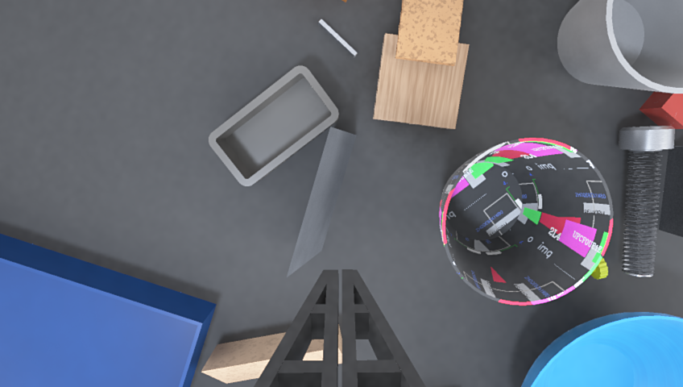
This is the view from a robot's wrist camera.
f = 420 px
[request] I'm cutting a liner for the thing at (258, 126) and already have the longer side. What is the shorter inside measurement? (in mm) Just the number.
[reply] 34
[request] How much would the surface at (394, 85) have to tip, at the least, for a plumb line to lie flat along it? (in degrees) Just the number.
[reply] 90
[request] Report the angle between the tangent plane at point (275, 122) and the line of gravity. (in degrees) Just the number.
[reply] 90
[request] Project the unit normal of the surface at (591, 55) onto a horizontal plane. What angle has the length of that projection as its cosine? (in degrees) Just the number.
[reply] 10
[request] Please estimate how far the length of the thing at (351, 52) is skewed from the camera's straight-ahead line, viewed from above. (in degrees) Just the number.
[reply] 48
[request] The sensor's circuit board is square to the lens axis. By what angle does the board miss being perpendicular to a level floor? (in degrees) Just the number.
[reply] 82
